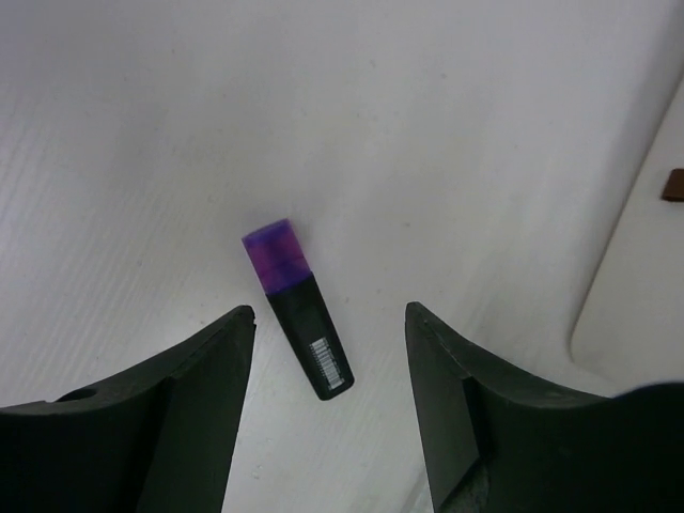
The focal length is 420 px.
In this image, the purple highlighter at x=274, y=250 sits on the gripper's left.
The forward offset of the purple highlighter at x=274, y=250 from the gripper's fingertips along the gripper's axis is 0.059 m.
